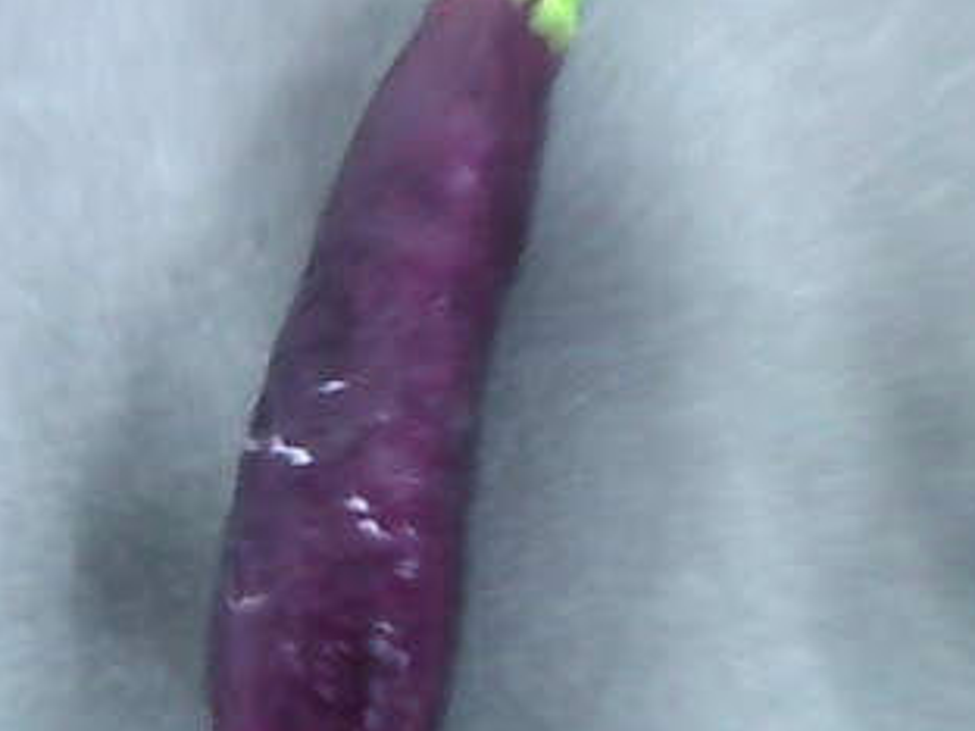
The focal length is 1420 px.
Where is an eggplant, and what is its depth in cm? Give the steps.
Position in the image: (379, 426)
Edges: (283, 326), (485, 365)
Span in the image = sqrt((485 - 283)^2 + (365 - 326)^2) = 206 px
Actual span ≈ 3.4 cm
Depth = focal length * actual span / span in the image = 1420 * 3.4 / 206 = 23.4 cm
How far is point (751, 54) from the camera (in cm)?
27.4
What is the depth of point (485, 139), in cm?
24.3
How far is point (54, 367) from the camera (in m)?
0.263
